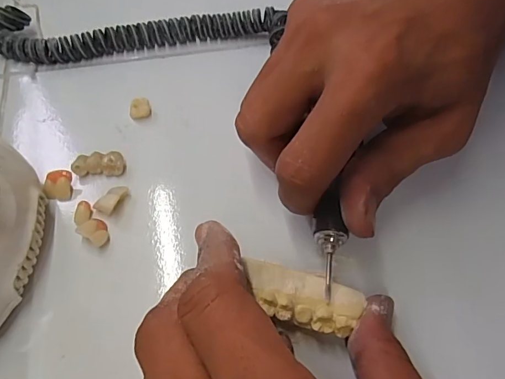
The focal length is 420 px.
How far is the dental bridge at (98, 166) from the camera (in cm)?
22.6
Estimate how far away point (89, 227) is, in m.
0.203
